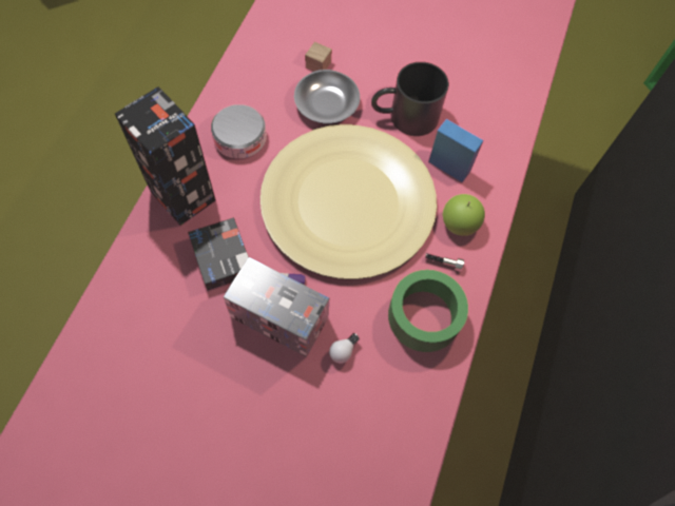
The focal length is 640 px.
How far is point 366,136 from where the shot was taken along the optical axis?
3.329 feet

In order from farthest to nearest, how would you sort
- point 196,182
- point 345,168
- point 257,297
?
1. point 345,168
2. point 196,182
3. point 257,297

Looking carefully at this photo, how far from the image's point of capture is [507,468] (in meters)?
1.397

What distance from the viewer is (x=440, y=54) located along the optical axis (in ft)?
3.640

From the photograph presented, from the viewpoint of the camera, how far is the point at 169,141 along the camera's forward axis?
2.575 feet

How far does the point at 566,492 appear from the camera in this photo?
99.3cm

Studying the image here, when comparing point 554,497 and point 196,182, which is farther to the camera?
point 554,497

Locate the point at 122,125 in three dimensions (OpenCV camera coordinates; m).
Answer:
(-0.272, -0.161, 0.805)

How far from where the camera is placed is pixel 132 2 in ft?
6.351

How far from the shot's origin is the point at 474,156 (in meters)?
0.939

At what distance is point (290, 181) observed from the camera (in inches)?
38.57

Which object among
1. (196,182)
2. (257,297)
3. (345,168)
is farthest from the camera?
(345,168)

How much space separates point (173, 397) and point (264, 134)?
1.375 ft

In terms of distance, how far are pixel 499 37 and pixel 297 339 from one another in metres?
0.676

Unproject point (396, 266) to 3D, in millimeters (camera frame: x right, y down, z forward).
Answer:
(85, 19, 918)

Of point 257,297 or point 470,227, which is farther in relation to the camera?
point 470,227

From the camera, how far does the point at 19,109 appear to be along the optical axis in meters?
1.757

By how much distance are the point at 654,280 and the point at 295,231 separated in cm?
53.6

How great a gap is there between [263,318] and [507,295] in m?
0.917

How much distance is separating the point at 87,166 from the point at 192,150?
98.3 cm

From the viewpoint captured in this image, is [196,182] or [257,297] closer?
[257,297]

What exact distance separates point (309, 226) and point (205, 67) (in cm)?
107.0

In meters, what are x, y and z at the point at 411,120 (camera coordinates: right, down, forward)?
(0.117, -0.208, 0.999)
